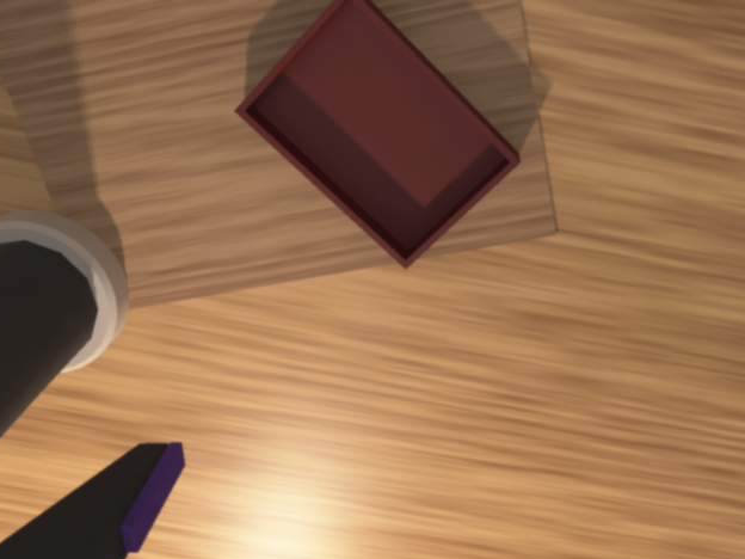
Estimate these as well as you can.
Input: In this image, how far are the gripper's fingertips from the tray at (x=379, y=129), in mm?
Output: That's about 302 mm.
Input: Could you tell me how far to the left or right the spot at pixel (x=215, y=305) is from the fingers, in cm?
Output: It's 14.7 cm left.
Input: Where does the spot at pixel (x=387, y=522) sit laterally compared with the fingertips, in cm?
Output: From here, 5.5 cm left.
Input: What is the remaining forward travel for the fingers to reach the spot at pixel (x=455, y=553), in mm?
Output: Roughly 299 mm ahead of the tips.
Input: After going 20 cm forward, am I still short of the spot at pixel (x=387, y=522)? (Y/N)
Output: Y
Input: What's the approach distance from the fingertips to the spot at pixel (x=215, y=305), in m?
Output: 0.301 m forward.
